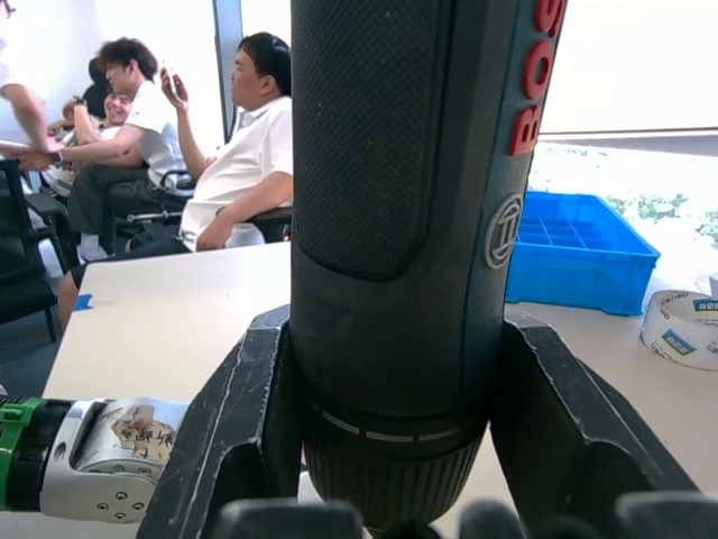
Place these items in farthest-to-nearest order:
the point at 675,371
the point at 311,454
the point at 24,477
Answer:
the point at 675,371
the point at 24,477
the point at 311,454

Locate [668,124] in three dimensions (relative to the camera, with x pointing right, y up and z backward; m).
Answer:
(0.589, 0.268, -0.815)

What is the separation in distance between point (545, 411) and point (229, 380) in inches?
1.85

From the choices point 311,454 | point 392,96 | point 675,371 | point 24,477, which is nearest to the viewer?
point 392,96

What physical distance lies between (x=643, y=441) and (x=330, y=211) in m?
0.052

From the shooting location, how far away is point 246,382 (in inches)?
2.56

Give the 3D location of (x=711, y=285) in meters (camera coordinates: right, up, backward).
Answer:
(0.382, -0.020, -0.463)

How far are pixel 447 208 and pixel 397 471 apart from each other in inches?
1.81

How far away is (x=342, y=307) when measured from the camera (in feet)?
0.214

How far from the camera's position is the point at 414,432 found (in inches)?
2.80

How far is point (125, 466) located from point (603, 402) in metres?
0.213

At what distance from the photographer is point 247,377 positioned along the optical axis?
66mm

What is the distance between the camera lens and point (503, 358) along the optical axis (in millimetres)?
79

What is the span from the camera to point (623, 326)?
456mm

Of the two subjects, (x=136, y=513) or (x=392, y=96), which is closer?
(x=392, y=96)

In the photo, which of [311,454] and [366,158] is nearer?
[366,158]

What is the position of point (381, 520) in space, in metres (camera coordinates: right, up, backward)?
(0.005, -0.047, -0.081)

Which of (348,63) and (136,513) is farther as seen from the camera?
(136,513)

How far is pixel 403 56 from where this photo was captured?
52 millimetres

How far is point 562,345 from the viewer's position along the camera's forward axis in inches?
2.83

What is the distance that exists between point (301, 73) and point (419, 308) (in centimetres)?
3.6

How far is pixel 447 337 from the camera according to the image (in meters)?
0.065

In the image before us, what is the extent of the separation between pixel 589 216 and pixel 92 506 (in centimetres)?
66.5
